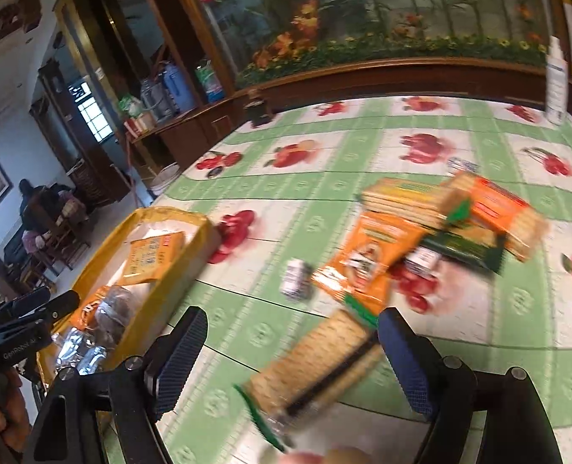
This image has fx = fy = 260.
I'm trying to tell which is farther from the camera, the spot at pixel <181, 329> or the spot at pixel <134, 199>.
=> The spot at pixel <134, 199>, it's more distant.
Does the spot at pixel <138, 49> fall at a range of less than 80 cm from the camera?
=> No
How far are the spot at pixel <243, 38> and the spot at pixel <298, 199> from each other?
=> About 133.3 cm, straight-line.
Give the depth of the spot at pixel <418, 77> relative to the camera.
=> Roughly 86.8 cm from the viewpoint.
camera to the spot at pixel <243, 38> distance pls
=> I'd say 112.6 cm.
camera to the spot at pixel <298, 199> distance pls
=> The depth is 31.1 cm.
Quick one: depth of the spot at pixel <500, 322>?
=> Depth: 12.8 cm.
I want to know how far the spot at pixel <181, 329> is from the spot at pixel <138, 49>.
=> Just about 252.1 cm.
